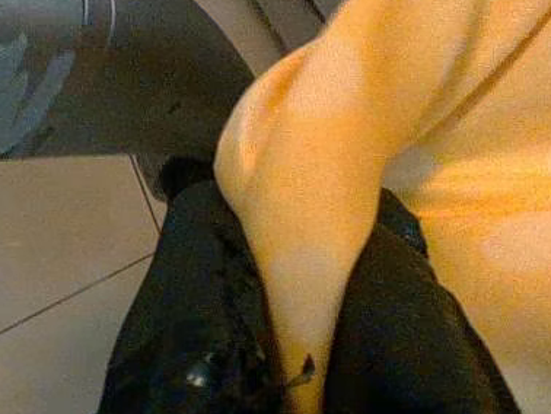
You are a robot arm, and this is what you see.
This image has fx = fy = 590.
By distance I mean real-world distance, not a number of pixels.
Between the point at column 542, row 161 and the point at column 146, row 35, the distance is 16.2 centimeters.
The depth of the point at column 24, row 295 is 79.5 centimeters.
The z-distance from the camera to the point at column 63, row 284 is 78.3 centimeters.
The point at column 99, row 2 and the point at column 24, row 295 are 69.2 centimeters apart.
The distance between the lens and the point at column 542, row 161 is 9.1 centimeters.
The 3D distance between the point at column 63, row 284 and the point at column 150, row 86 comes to 62.1 centimeters.
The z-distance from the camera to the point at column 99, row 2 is 19.2 centimeters.
